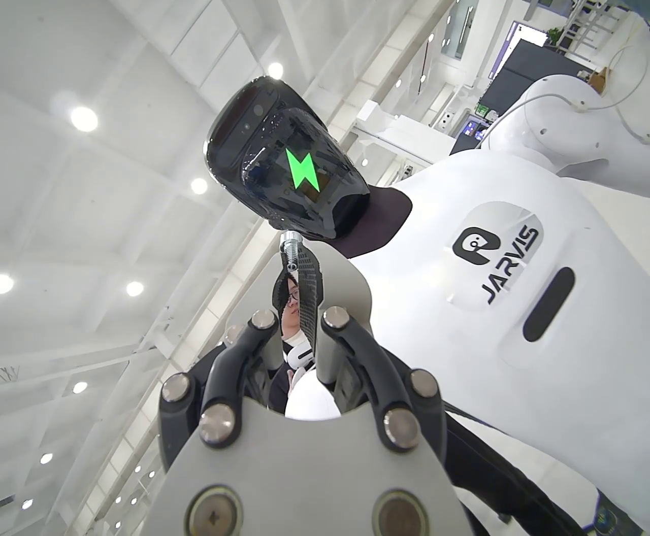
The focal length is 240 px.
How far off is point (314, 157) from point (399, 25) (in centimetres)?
666.1

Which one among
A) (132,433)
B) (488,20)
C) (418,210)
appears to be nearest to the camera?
(418,210)

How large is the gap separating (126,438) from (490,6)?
11.273 meters

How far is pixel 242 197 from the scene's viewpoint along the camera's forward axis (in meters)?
0.312

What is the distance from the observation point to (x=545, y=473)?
106.8 centimetres

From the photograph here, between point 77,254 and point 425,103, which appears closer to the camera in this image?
point 77,254

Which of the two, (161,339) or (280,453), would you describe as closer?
(280,453)

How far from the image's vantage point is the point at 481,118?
128.28 inches

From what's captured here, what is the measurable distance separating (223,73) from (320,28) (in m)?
1.892

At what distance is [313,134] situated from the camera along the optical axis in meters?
0.305

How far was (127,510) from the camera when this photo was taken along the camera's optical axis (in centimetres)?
493.8

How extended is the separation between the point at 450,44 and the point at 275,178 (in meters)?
7.423

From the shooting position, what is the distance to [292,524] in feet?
0.140

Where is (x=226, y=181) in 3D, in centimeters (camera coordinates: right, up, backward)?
(-10.6, 9.2, -29.6)

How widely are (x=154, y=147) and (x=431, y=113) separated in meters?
5.792

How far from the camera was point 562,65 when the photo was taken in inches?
92.65

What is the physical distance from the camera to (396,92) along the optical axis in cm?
516.7

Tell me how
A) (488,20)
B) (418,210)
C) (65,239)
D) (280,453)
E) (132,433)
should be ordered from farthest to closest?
(132,433) → (488,20) → (65,239) → (418,210) → (280,453)

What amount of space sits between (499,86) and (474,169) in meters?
3.805

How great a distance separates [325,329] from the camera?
8.4 cm

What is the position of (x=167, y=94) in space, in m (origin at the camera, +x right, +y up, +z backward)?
(-1.944, 2.176, -3.156)

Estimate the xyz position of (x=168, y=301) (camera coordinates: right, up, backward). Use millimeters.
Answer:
(-2787, -839, -4643)

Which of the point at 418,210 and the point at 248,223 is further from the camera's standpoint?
the point at 248,223
